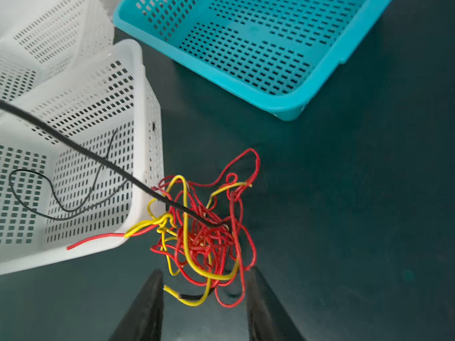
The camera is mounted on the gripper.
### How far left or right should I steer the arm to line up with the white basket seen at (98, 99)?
left by 18.4 cm

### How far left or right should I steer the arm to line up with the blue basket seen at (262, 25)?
right by 9.9 cm

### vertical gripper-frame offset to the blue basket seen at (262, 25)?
up by 10.2 cm

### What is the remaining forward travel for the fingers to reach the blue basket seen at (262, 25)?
around 35.8 cm

